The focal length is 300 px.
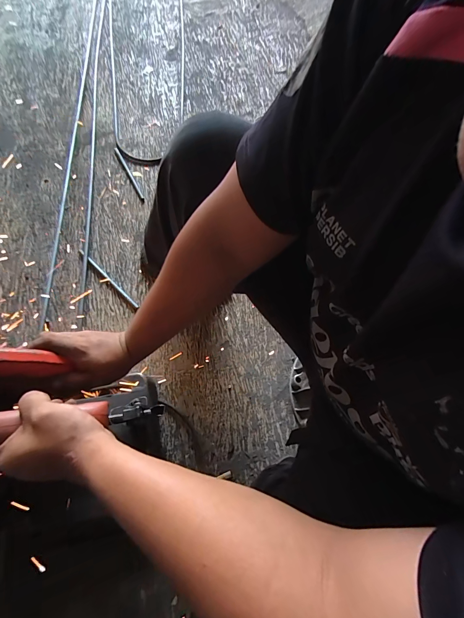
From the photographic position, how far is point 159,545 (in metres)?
0.215

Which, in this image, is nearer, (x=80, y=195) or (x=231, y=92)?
(x=80, y=195)

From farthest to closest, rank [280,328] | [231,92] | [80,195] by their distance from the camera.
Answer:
[231,92], [80,195], [280,328]

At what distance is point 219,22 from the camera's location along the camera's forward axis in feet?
4.567

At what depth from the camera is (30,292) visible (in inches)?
30.32

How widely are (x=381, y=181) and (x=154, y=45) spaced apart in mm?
1576

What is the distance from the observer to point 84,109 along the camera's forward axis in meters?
1.041

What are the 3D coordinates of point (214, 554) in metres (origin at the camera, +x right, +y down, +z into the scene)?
(-0.011, 0.165, 0.198)

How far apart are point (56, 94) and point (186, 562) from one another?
4.801 ft

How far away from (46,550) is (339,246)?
2.349 feet

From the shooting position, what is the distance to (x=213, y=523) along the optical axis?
212 millimetres

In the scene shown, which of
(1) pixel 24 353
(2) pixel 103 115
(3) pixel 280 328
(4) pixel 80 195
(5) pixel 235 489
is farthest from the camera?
(2) pixel 103 115

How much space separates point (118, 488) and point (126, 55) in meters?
1.592

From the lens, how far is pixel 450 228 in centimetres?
12.9

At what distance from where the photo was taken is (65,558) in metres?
0.541

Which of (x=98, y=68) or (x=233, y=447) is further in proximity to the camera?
(x=98, y=68)

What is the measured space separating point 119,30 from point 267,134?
1583 millimetres

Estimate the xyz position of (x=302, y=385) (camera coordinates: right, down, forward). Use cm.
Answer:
(15.7, 17.0, 65.9)

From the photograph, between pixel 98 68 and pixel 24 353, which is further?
pixel 98 68

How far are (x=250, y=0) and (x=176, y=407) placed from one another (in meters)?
1.954

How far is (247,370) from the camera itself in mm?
714

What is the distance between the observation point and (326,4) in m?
1.426

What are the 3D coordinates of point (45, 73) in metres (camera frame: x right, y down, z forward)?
(-0.719, -0.911, 1.140)
